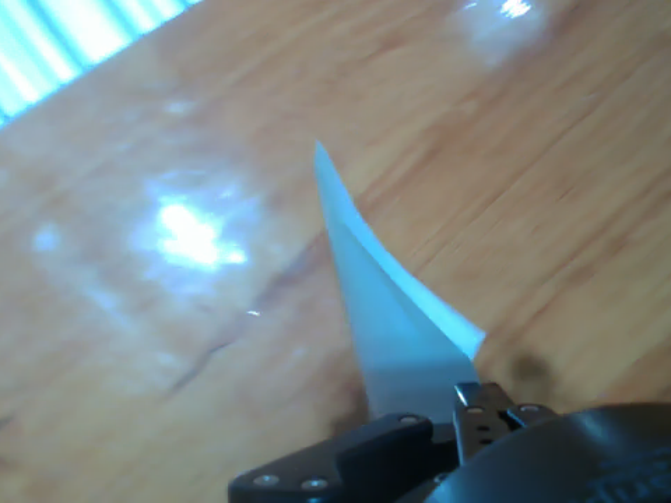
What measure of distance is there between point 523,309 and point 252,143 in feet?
0.84

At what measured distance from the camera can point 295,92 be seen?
50.0 cm

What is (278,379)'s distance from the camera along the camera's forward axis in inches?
18.95

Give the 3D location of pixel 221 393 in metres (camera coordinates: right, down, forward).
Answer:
(-0.084, 0.105, 0.476)

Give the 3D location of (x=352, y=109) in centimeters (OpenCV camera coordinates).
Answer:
(1.4, -11.3, 50.4)

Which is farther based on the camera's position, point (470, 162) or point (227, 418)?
point (470, 162)

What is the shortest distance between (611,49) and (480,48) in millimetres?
121

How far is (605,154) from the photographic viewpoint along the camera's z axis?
1.742 feet

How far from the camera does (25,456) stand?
1.498 feet

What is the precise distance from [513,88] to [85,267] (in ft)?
1.20

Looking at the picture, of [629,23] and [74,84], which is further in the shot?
[629,23]

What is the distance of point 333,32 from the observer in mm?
508

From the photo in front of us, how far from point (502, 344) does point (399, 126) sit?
0.641 ft

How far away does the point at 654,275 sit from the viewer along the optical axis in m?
0.53

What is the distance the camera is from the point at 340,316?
491mm

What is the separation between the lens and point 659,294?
526 millimetres

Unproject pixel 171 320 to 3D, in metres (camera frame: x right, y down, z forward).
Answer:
(-0.121, 0.051, 0.475)

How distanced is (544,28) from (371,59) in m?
0.16

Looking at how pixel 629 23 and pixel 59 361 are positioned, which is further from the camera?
pixel 629 23

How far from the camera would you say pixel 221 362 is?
1.566 ft

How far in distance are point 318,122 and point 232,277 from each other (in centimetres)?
13.8
